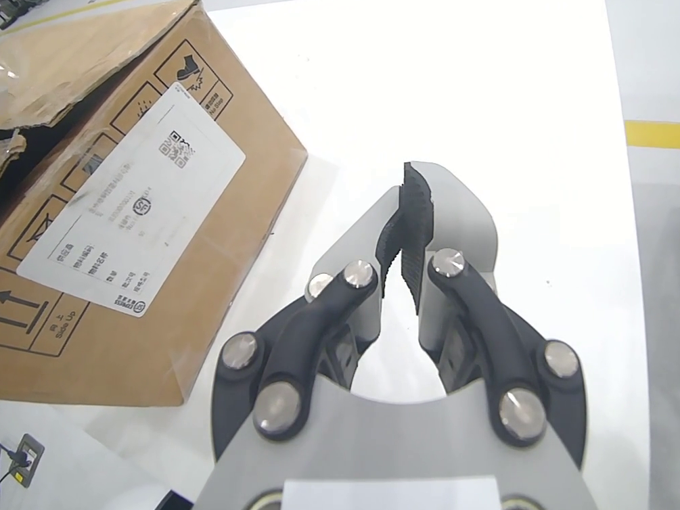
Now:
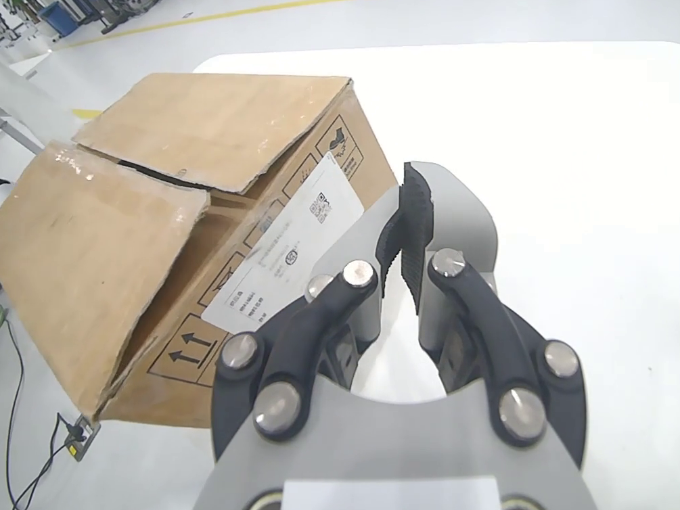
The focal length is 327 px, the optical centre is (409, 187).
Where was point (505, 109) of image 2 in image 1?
[410, 50]
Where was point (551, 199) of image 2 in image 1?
[454, 133]
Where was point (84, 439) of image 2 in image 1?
[28, 464]
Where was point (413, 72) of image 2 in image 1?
[317, 22]
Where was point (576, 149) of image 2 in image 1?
[479, 82]
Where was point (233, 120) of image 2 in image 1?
[66, 59]
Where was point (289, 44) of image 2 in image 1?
hidden
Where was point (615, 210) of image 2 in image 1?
[516, 135]
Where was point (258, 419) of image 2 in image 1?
on the gripper
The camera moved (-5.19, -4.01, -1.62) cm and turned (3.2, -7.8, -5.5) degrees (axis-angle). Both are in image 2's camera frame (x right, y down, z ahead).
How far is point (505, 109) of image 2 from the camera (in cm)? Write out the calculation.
Same point in image 1: (410, 50)
Lens distortion: small
Corrected for the turn = (410, 50) rotated by (-3.2, 7.8, 5.5) degrees = (466, 72)
Parallax in x = 466 - 505 = -39 px
Pixels from centre = 466 - 409 = 57 px
Depth = (focal length * move right - pixels from centre * move ahead) / parallax = (327 * (-5.19) - 57 * (-1.62)) / (-39) = (-1697.13 - (-92.34)) / (-39) = -1604.79 / (-39) = 41.1 cm
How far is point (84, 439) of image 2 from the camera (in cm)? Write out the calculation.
Same point in image 1: (28, 464)
Lens distortion: too large to triangulate
Depth: about 88.6 cm
